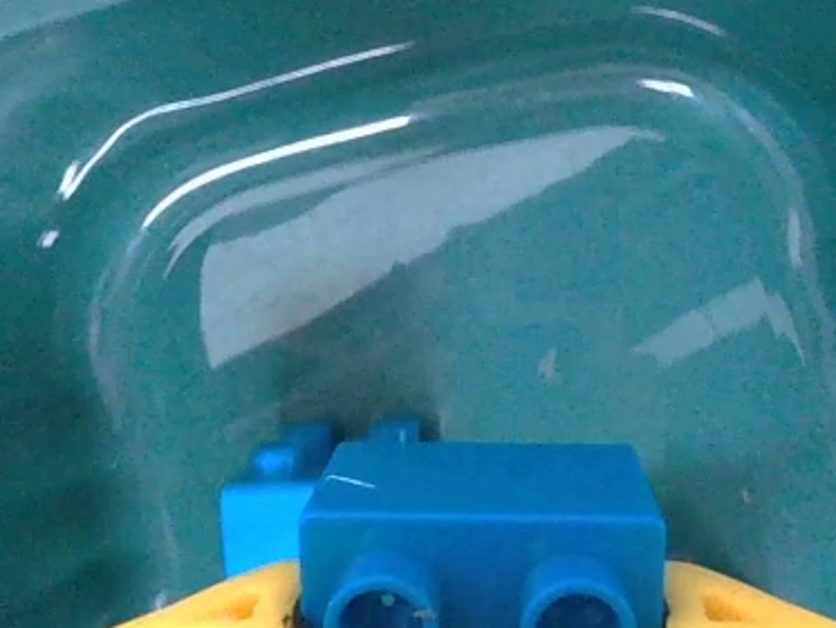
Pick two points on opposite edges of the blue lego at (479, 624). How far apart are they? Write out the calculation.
Real span ≈ 3.1 cm
Edges: (305, 624), (660, 624)
Apparent span = 660 − 305 = 355 px
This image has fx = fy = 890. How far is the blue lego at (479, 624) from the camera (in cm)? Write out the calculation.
Distance from the camera = focal length × real span / apparent span = 890 × 3.1 / 355 = 7.8 cm
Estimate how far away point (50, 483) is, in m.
0.151
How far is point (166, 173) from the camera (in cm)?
15.9
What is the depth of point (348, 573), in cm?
7.5
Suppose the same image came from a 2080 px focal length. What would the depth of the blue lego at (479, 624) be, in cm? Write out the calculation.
Distance from the camera = focal length × real span / apparent span = 2080 × 3.1 / 355 = 18.2 cm
